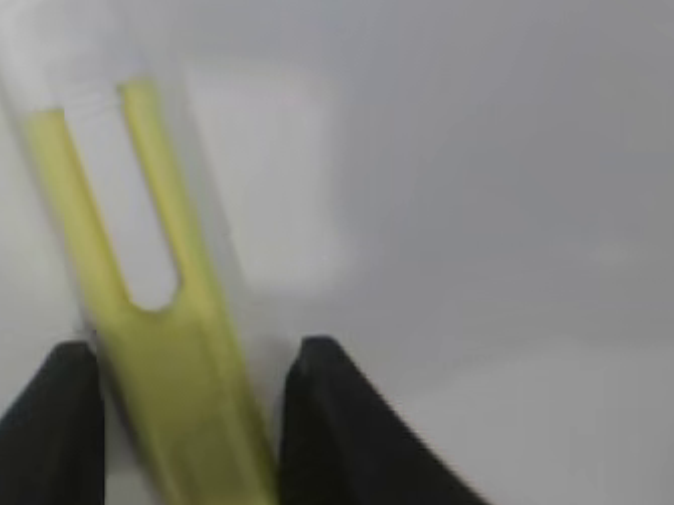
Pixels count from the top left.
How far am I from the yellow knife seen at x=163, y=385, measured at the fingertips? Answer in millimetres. 4 mm
